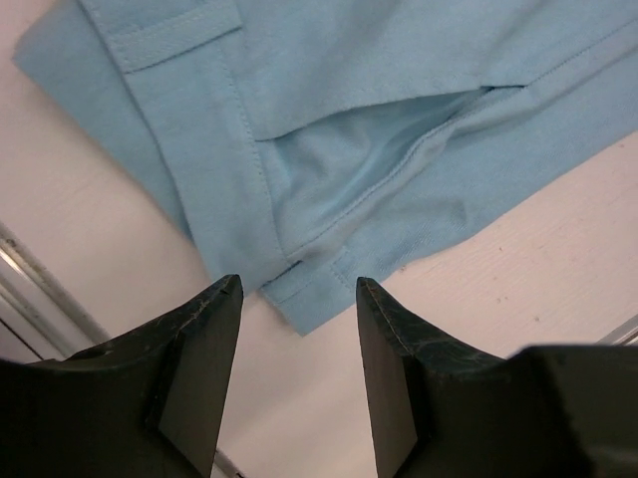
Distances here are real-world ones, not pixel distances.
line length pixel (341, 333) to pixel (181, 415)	0.157 metres.
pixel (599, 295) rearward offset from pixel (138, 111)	0.097 metres.
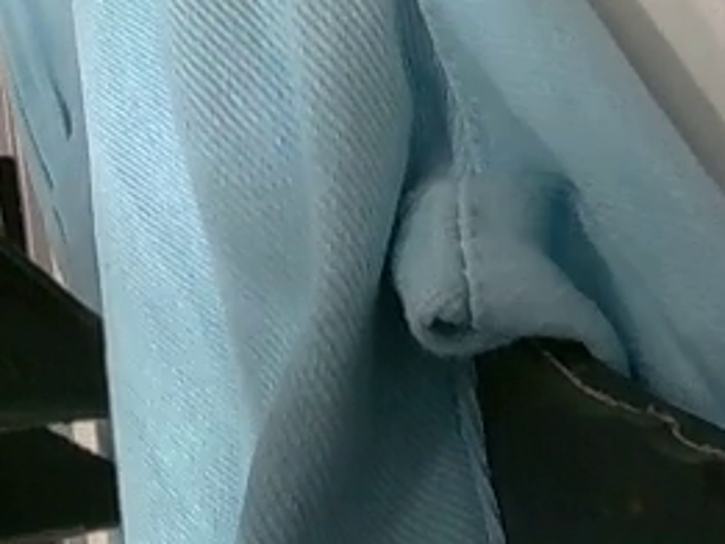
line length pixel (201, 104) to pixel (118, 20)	0.039 metres.
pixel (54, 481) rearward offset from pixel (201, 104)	0.135 metres.
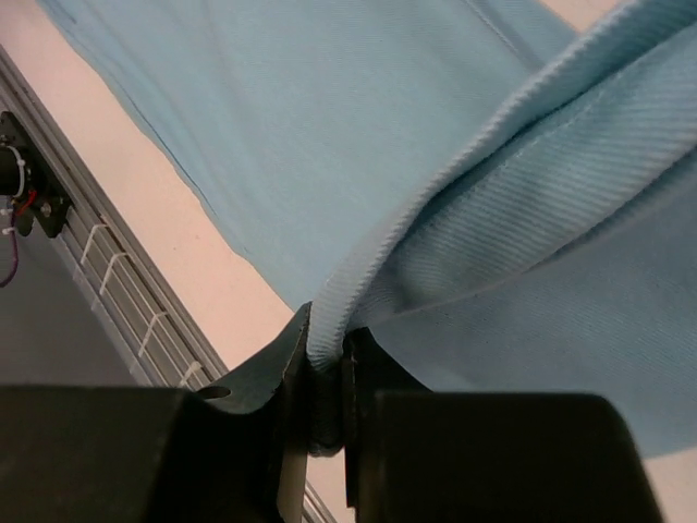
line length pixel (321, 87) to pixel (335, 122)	0.027 metres.
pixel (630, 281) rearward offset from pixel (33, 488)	0.164 metres.
